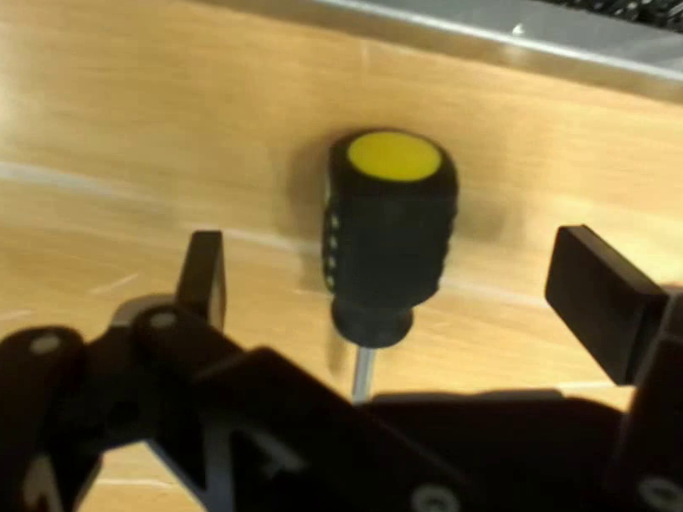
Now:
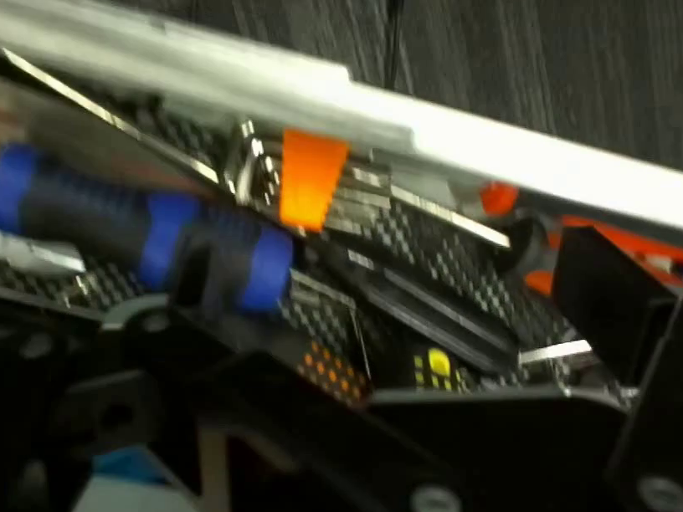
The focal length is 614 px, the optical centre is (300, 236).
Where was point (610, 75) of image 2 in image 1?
out of view
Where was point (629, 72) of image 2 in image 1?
out of view
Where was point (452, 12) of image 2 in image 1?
out of view
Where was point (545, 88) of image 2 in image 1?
out of view
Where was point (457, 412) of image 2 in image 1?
on the gripper
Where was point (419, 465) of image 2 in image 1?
on the gripper
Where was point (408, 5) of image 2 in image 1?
out of view
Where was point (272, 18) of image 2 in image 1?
out of view
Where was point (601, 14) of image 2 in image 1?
out of view
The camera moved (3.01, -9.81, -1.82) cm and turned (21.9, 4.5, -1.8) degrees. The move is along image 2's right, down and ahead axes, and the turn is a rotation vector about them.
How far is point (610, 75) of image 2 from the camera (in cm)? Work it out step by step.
Match in image 1: out of view, so can't triangulate
Depth by eye ≈ 120.0 cm
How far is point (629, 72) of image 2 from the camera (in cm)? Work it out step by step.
Match in image 1: out of view, so can't triangulate
Depth by eye ≈ 119.9 cm
